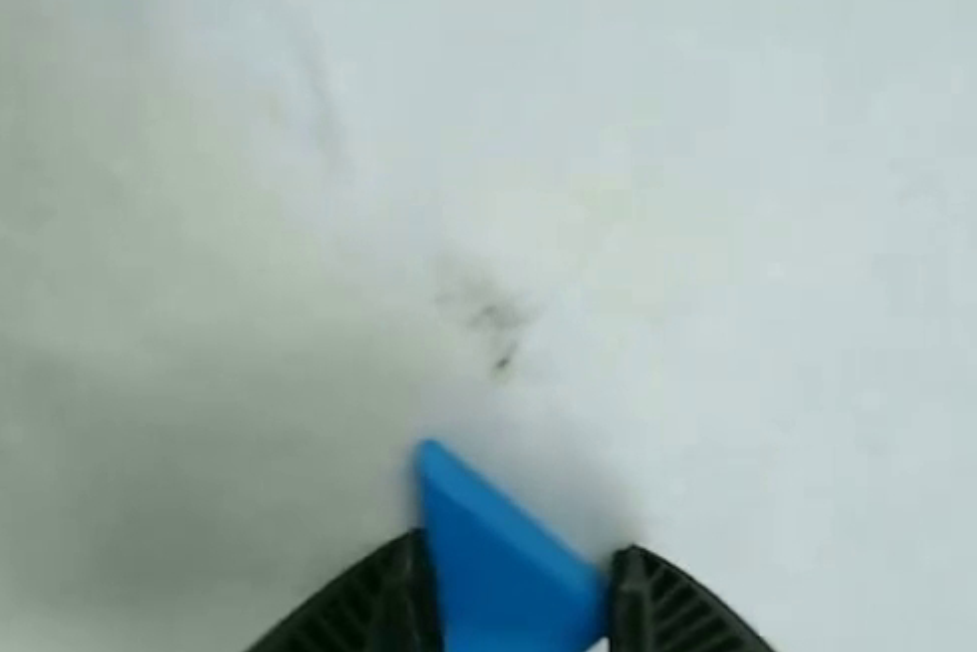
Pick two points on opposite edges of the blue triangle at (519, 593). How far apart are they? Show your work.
Actual size ≈ 2.4 cm
Endpoints: (439, 602), (602, 584)
Size in pixels = √((602 − 439)² + (602 − 584)²) = 164 px
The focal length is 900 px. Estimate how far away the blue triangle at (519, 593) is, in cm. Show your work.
Distance = focal length × actual size / size in pixels = 900 × 2.4 / 164 = 13.2 cm
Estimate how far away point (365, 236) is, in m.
0.120
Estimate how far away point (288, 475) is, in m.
0.134
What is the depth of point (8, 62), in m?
0.108
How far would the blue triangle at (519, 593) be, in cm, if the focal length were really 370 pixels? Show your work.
Distance = focal length × actual size / size in pixels = 370 × 2.4 / 164 = 5.4 cm
